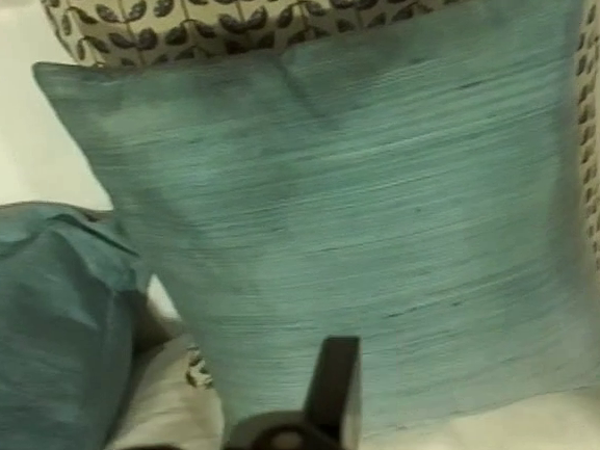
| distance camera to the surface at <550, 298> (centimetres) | 55.1 |
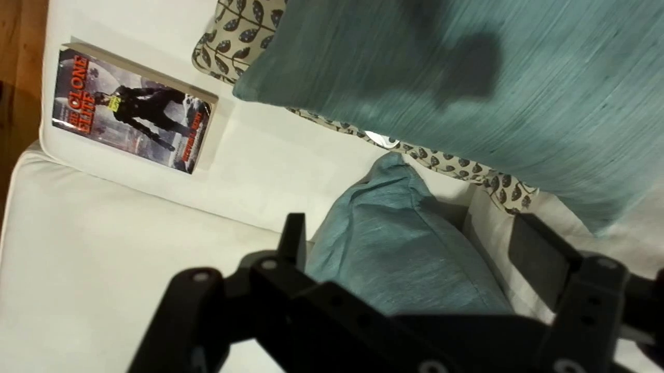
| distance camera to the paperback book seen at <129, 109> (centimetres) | 46.4 |
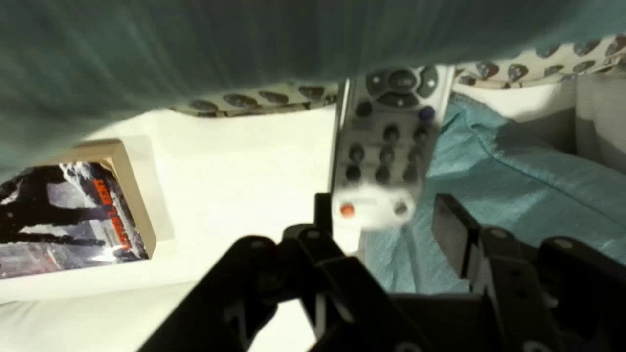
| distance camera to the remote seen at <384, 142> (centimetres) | 14.9 |
